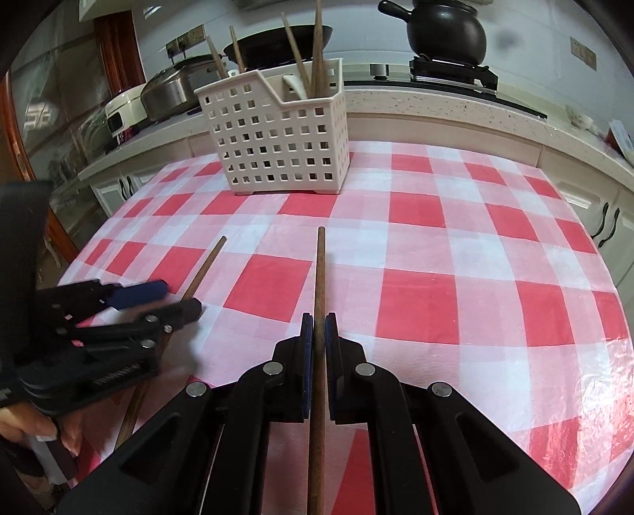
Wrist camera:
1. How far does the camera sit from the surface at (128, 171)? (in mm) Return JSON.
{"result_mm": 579}
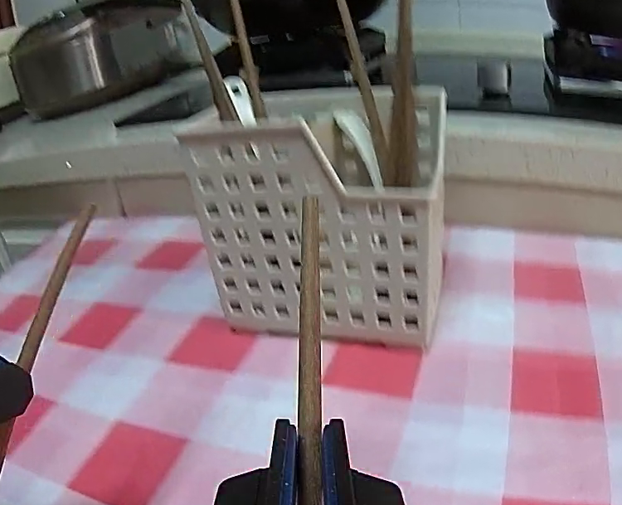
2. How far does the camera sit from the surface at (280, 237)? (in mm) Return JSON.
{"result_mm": 302}
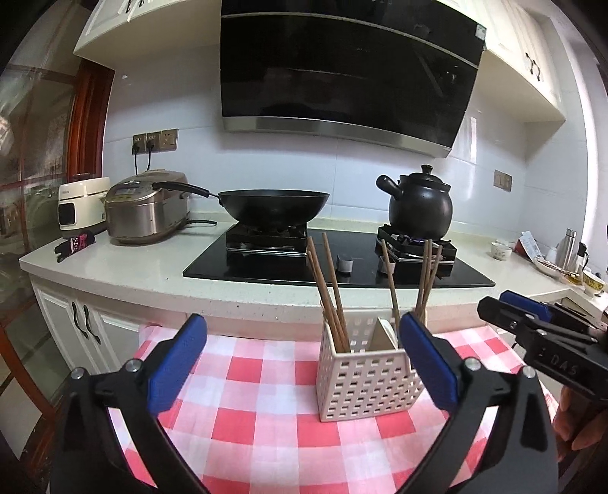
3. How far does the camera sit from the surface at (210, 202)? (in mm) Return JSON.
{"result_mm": 932}
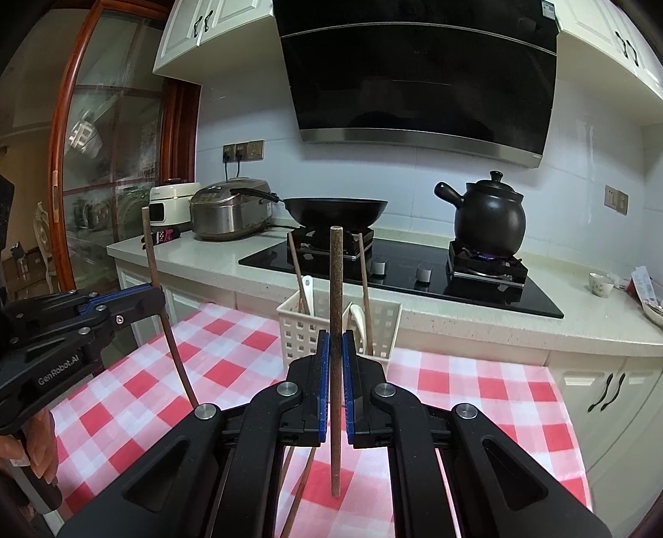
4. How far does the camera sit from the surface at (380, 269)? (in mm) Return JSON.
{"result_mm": 558}
